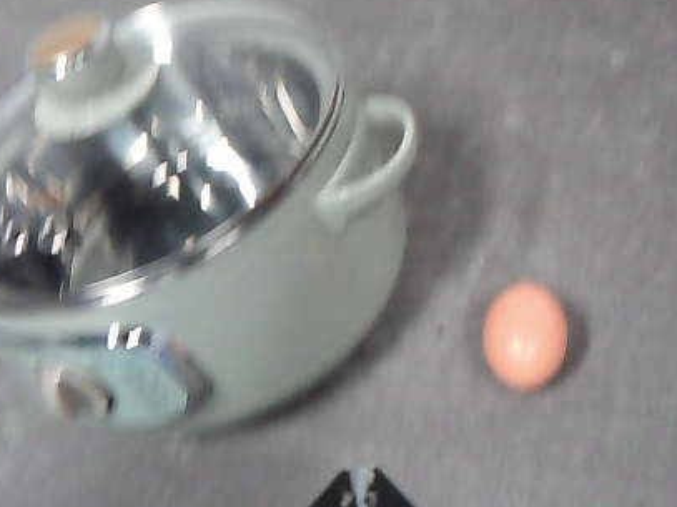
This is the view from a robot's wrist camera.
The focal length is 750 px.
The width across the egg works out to 4.3 cm.
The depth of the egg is 37.2 cm.
